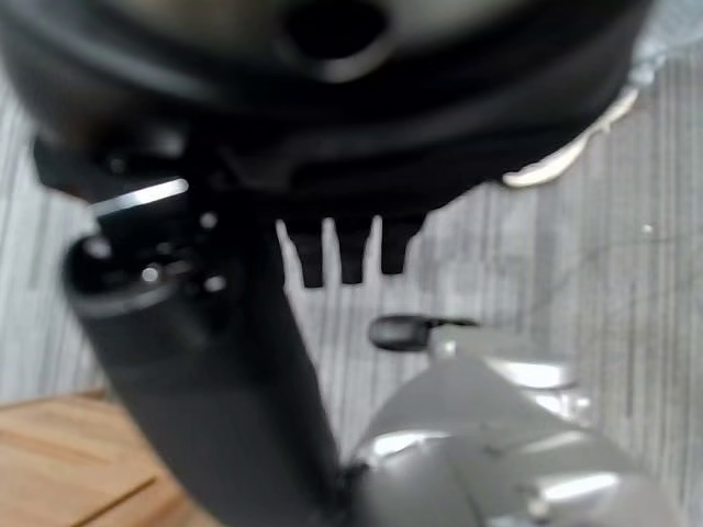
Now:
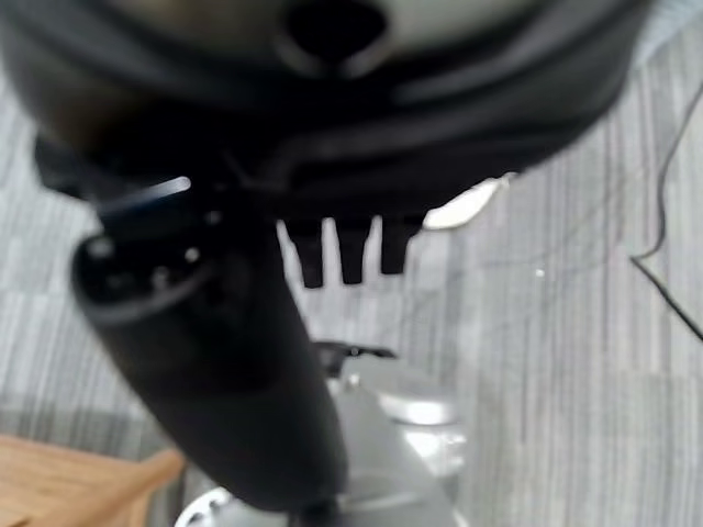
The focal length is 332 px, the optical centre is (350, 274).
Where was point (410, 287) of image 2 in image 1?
[492, 253]
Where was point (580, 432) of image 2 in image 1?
[697, 403]
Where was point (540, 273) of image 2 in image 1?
[648, 229]
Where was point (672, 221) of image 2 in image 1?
out of view
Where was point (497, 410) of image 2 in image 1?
[598, 381]
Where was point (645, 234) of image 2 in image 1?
out of view
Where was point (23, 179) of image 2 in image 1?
hidden
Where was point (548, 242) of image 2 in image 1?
[657, 192]
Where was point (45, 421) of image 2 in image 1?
hidden
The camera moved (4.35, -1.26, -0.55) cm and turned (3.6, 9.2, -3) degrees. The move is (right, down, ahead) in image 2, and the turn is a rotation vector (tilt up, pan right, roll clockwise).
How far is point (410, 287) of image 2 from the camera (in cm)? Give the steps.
Same point in image 1: (492, 253)
Lens distortion: small
With the camera's turn undone = (492, 253) rotated by (-3.6, -9.2, 3) degrees = (433, 280)
Shift in x = 433 − 410 = 23 px
Pixels from centre = 433 − 350 = 83 px
Depth = (focal length × move right − pixels from centre × move ahead) ÷ shift = (332 × 4.35 − 83 × (-0.55)) ÷ 23 = (1444.2 − (-45.65)) ÷ 23 = 1489.85 ÷ 23 = 64.8 cm
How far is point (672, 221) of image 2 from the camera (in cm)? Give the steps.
Same point in image 1: out of view, so can't triangulate
Depth by eye ≈ 65.4 cm
